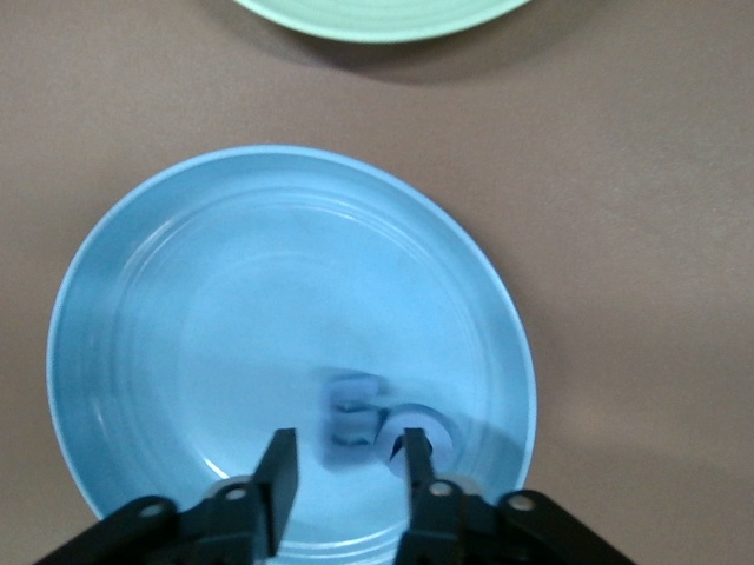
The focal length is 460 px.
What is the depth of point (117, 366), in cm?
20.9
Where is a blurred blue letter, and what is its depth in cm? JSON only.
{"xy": [354, 412], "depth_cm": 20.0}
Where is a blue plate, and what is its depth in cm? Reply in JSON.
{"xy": [236, 283], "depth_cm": 20.5}
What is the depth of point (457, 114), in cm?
18.7
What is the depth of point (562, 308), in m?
0.19
